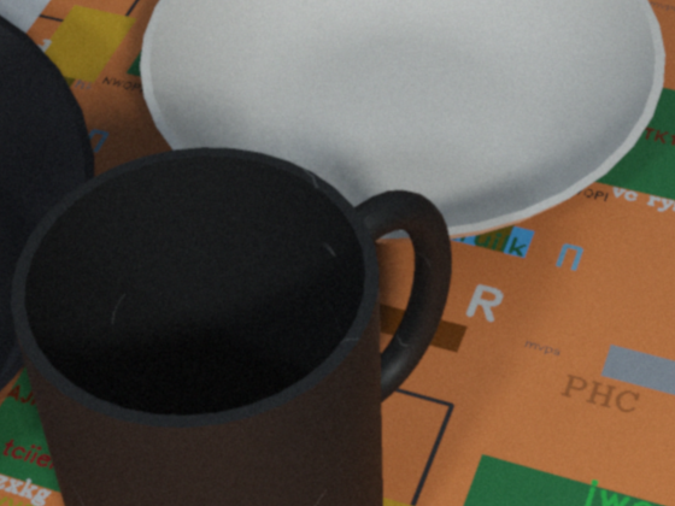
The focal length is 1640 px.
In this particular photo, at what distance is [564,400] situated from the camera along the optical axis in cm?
47.2

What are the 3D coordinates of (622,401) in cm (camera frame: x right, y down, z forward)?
(8.1, 4.3, 47.1)

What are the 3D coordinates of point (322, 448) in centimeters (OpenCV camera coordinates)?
(-0.3, 4.3, 35.8)

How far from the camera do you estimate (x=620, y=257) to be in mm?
508

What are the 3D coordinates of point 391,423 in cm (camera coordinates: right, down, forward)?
(1.5, 4.9, 46.9)

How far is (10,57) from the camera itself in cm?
52.0

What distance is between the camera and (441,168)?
53.0 cm

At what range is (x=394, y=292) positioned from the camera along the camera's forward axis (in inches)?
19.72

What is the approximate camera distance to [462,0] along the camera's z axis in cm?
57.7

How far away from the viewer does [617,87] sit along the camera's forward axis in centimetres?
52.9

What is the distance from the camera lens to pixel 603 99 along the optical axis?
530 millimetres

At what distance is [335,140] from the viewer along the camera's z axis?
0.54m
